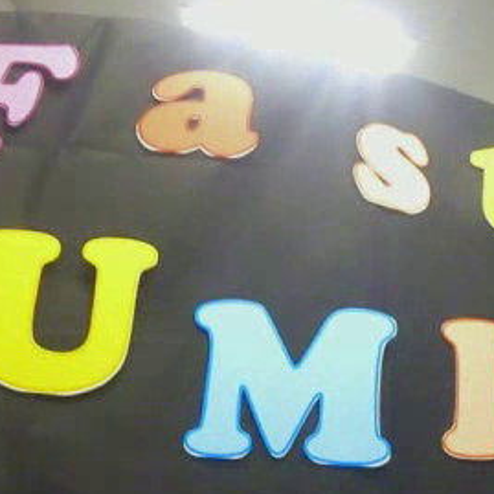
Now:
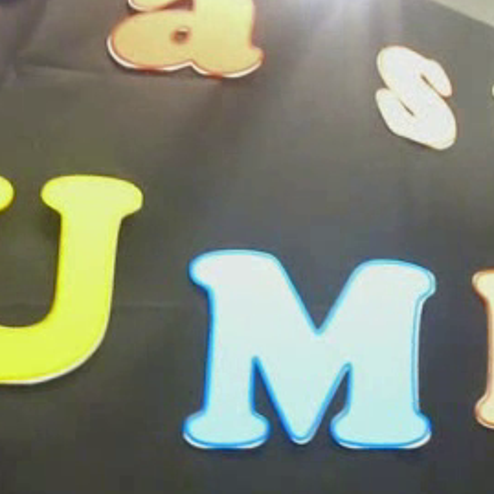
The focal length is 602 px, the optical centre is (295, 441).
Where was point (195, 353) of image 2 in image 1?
[196, 380]
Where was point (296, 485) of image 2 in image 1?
[274, 493]
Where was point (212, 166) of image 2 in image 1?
[215, 231]
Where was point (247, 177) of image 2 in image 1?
[243, 240]
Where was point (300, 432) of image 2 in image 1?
[277, 448]
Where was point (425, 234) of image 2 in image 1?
[395, 287]
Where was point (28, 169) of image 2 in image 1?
[73, 231]
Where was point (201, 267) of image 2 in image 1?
[203, 312]
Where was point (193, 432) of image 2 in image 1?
[191, 443]
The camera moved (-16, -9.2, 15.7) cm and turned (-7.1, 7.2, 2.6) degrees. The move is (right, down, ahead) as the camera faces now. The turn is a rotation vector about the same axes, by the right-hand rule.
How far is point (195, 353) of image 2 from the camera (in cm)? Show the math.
Same point in image 1: (196, 380)
Lens distortion: too large to triangulate
Depth ≈ 76.4 cm
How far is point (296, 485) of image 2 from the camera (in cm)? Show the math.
Same point in image 1: (274, 493)
Lens distortion: too large to triangulate
Depth ≈ 82.4 cm
